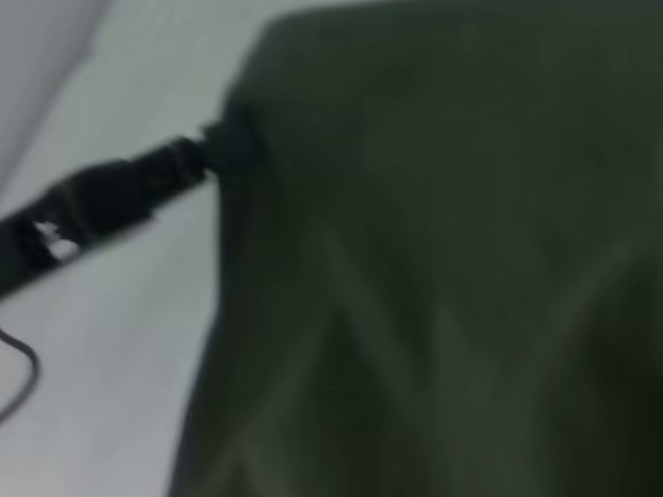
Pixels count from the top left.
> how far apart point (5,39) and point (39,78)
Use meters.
roughly 0.038m
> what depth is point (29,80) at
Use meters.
roughly 0.930m
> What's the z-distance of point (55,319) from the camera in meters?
roughly 0.708m
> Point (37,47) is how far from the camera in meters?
roughly 0.931m
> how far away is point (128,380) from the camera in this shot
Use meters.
roughly 0.601m
